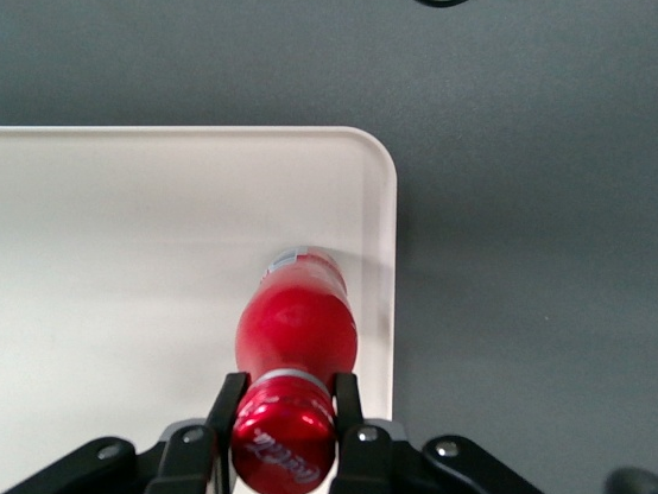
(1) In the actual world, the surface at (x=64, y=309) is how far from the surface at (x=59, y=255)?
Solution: Approximately 3.6 centimeters.
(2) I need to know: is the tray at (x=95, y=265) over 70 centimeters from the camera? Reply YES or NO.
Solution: NO
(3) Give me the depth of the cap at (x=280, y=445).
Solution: 10.9 centimeters from the camera.
